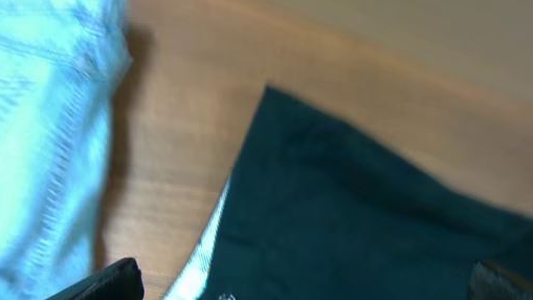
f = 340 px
Going 40 centimetres along the direction the fingers point: short of the cloth near (50, 55) still? Reply YES or NO.
=> NO
15 centimetres forward along the gripper axis — would that still leave it short of the black fabric near (351, 244)? Reply YES or NO.
=> YES
Should the end effector go left or right so it's aligned with the black fabric near (351, 244)?
=> Relative to the gripper, the black fabric near (351, 244) is on the right.
lateral/vertical alignment correction for the cloth near (50, 55)
=> The horizontal and vertical correction to target the cloth near (50, 55) is 20.5 centimetres left and 2.6 centimetres up.
